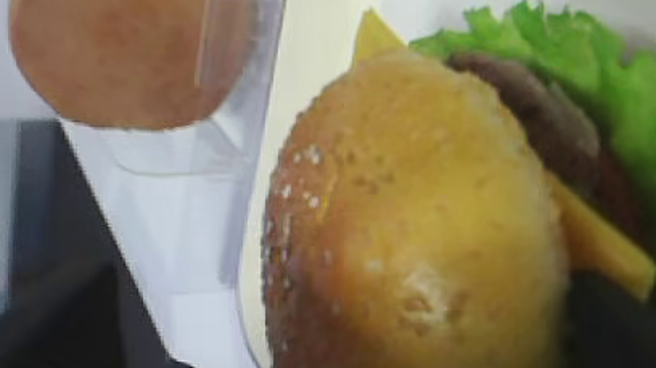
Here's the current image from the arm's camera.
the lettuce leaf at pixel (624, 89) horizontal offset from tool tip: right by 2.1 inches
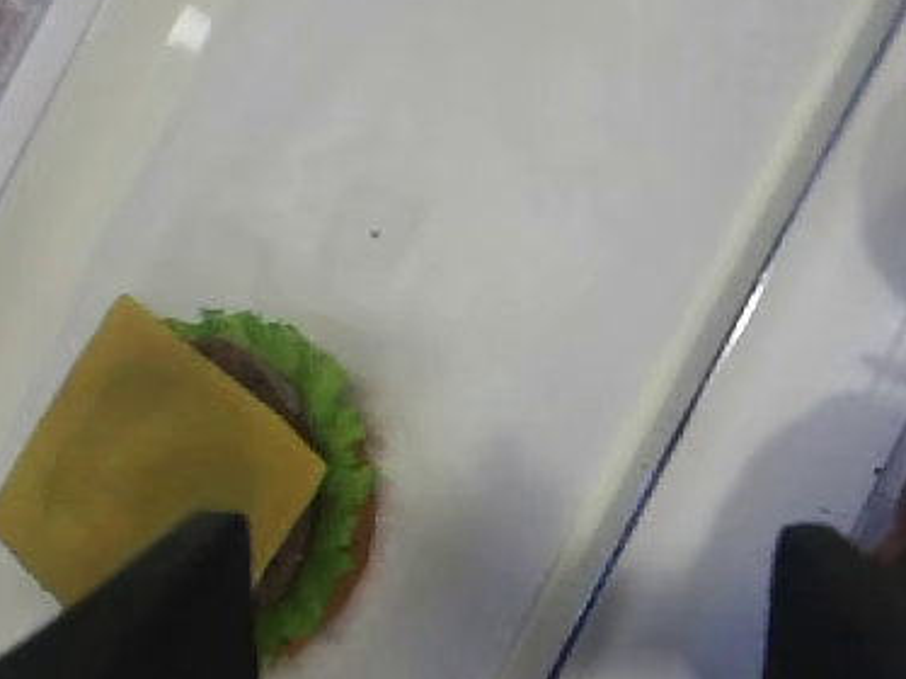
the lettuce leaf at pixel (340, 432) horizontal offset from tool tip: left by 2.1 inches
